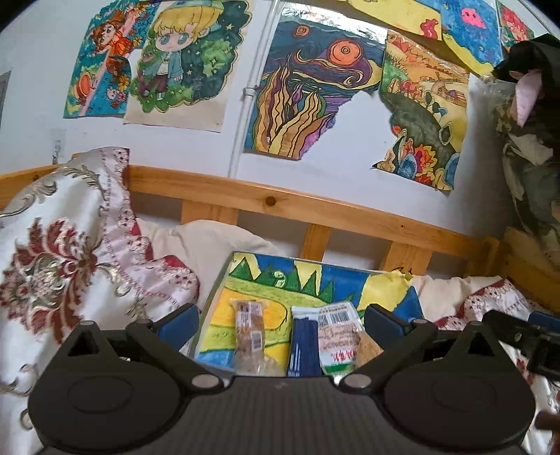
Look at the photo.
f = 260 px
Estimate the distance from the camera to the surface at 239,285.
Roughly 46.2 centimeters from the viewpoint.
Estimate the camera's range to the surface at 426,52.
Its depth is about 44.6 centimeters.
Give me the range from the camera to the surface at 221,189.
That's 49.7 centimeters.
Determine whether the surface at 407,211 is positioned farther from the camera than the surface at 253,308. (yes/no)
Yes.
Estimate the camera's range to the surface at 217,318.
About 38.9 centimeters from the camera.
Give me the range from the camera to the surface at 461,58.
It's about 42.6 centimeters away.
What is the Euclidean distance between the surface at 407,211 and the surface at 217,318?
Around 49.5 centimeters.
